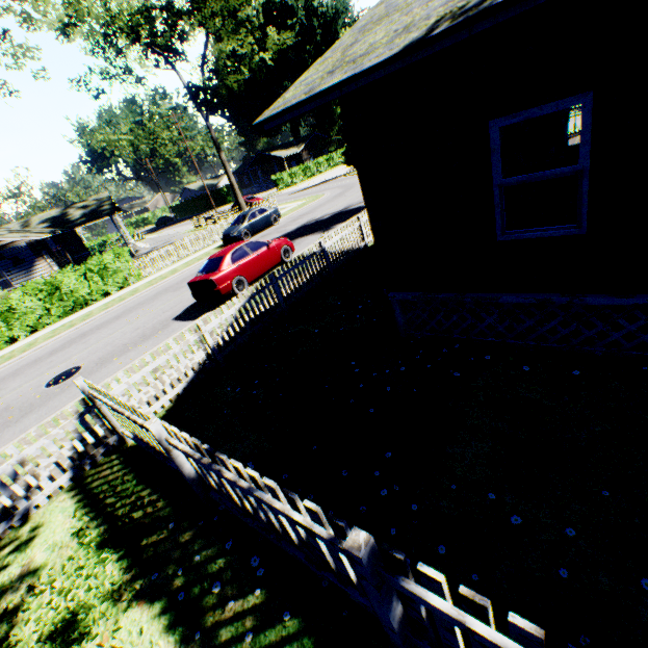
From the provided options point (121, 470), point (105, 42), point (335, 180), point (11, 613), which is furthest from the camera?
point (335, 180)

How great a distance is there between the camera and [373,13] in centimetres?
599

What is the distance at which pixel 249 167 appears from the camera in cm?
6506

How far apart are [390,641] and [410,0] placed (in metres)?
7.89

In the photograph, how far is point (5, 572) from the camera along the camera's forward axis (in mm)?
4963

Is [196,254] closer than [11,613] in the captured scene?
No

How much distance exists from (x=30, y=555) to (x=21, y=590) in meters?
0.56

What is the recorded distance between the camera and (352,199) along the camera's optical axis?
24341 millimetres

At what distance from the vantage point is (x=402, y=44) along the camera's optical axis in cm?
337

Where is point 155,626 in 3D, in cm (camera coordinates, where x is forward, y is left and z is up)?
(370, 186, -333)

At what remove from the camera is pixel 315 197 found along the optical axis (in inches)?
1226

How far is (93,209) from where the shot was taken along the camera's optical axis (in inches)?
1333

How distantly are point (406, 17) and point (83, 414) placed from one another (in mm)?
8097

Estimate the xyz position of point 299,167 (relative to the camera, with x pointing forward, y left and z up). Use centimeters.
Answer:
(5369, 407, 2531)

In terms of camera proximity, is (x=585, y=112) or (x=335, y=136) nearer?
(x=585, y=112)

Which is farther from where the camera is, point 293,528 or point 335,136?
point 335,136

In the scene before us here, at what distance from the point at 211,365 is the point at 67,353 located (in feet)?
29.9

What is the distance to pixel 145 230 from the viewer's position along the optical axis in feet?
242

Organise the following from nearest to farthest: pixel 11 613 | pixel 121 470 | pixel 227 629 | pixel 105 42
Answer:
pixel 227 629 < pixel 11 613 < pixel 121 470 < pixel 105 42

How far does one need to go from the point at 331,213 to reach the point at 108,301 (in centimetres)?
1444

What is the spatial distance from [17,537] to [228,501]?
13.6 ft

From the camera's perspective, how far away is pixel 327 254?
36.7 ft

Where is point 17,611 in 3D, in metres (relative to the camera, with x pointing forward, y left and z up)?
(4.32, 3.95, -3.69)
